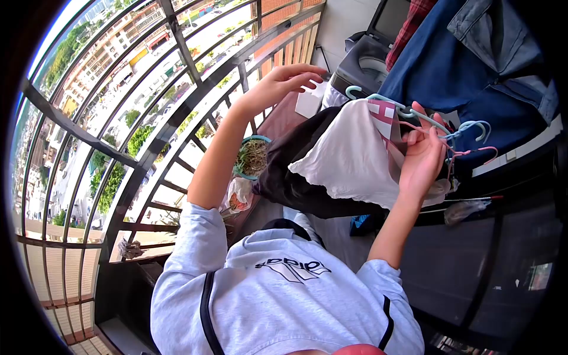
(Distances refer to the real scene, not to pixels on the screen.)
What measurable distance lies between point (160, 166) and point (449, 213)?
1702mm

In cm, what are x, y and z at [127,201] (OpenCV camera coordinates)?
(-66.7, 10.1, 51.5)

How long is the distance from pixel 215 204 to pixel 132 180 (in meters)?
0.473

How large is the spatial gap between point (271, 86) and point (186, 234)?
0.290 meters

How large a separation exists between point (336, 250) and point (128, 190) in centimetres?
155.5

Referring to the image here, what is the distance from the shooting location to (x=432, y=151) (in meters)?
0.206

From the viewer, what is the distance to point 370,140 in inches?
10.91

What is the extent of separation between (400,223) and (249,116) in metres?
0.336

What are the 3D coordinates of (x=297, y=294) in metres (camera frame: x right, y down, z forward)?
(0.010, 0.175, 0.232)

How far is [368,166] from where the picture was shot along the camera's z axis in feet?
1.127

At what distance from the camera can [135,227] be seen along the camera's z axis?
59.5 cm

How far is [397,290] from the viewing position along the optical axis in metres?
0.258

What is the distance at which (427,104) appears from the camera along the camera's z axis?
0.299m

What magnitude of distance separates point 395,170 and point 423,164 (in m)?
0.088

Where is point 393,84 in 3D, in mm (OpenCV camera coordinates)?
(260, -235, 366)

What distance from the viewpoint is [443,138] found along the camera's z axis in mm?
219

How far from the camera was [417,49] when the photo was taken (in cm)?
24.4

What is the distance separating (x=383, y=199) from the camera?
463mm
